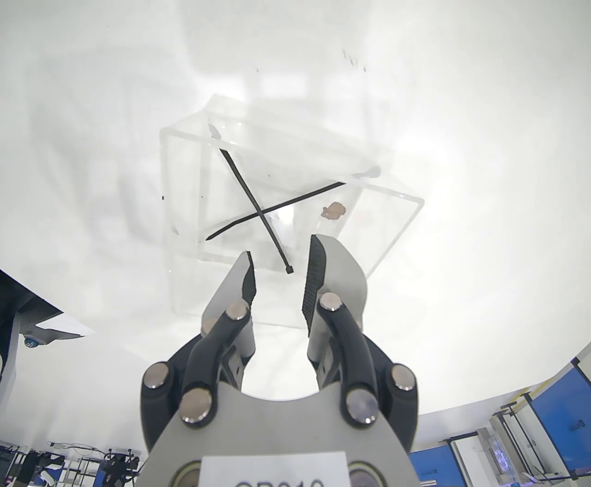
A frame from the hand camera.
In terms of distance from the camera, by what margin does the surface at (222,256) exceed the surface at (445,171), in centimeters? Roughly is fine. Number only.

4

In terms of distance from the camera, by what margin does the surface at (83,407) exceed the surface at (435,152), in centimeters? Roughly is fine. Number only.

148

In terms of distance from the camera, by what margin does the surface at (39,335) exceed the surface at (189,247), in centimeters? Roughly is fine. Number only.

42

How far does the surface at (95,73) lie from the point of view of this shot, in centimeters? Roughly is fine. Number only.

9

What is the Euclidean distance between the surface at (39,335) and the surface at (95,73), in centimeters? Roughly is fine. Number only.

82

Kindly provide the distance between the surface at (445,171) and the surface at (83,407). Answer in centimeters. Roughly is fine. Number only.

253

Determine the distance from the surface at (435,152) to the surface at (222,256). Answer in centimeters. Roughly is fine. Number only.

15

